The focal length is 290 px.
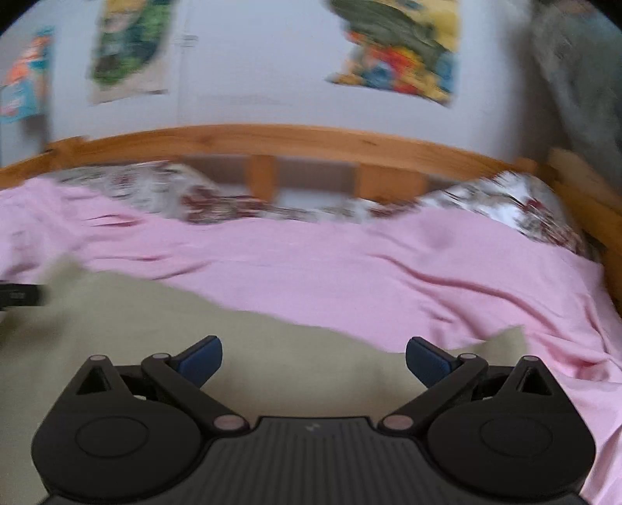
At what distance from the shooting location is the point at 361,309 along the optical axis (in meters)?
0.275

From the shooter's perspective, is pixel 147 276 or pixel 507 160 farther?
pixel 507 160

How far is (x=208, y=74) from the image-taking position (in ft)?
1.449

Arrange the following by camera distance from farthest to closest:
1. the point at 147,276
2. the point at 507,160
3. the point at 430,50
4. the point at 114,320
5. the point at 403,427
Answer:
the point at 507,160 → the point at 430,50 → the point at 147,276 → the point at 114,320 → the point at 403,427

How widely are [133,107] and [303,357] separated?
0.641 m

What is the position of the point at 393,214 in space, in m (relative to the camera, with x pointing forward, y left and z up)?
(0.411, -0.116, 0.082)

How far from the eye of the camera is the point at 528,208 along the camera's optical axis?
296mm

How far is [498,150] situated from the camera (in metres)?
0.453

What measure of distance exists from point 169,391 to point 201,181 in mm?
477

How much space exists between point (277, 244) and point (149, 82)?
484 mm

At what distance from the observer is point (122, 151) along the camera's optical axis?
454 millimetres

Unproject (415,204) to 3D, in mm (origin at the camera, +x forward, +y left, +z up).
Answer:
(408, -151, 99)

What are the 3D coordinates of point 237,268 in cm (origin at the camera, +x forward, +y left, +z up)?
(32.6, 8.9, 0.2)

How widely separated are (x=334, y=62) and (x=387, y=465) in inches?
21.93

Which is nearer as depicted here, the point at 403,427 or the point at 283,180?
the point at 403,427

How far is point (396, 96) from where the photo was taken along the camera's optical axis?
0.440 meters

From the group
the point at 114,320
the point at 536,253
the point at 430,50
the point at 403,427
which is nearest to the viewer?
the point at 403,427

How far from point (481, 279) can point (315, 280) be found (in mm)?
175

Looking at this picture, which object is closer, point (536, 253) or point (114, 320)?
point (114, 320)

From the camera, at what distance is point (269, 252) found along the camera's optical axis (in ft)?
1.164

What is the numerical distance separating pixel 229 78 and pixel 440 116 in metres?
0.405

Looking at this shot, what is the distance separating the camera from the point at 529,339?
20.0 cm

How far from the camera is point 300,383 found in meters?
0.164
